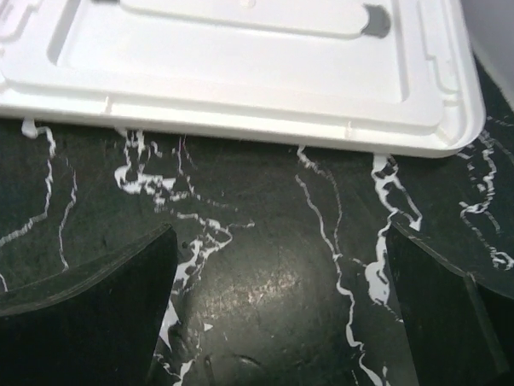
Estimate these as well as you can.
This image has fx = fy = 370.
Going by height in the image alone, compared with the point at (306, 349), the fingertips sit higher.
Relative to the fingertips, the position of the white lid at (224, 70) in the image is higher.
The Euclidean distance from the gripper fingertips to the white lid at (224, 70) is 0.12 m.
